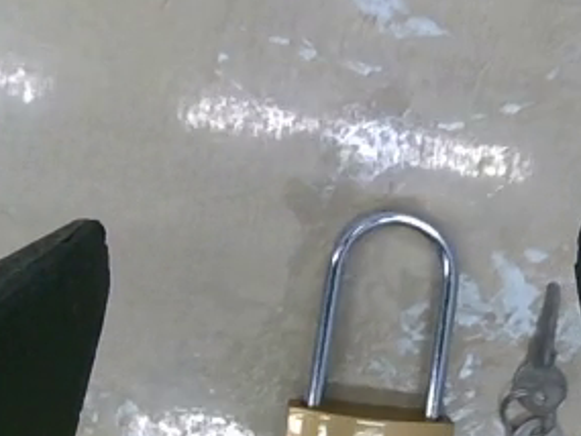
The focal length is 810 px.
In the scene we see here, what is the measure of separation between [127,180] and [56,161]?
2.5cm

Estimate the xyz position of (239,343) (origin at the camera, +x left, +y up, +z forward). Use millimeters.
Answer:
(17, -43, 285)

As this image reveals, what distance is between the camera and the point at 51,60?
0.279 meters

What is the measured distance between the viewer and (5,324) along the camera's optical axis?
109 mm

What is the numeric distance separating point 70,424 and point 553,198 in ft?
0.650

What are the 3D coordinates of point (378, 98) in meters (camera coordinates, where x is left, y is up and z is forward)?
(-0.031, 0.042, 0.279)

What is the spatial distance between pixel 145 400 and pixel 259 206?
7.7 cm

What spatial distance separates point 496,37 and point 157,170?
128mm

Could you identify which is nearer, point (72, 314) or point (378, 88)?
point (72, 314)

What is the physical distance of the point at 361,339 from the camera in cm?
28.5

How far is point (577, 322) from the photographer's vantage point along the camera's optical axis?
0.930 ft

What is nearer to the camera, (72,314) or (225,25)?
(72,314)

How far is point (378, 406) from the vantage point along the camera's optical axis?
28.4cm

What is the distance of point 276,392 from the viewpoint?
0.287 m

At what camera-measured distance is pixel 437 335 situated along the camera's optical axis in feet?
0.929

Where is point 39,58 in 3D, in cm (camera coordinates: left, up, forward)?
(8.6, 5.5, 27.9)

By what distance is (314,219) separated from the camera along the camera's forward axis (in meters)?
0.282

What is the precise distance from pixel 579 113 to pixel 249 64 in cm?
11.9

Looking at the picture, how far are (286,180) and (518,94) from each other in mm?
88

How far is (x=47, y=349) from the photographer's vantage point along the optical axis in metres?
0.125

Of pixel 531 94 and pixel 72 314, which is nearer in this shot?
pixel 72 314
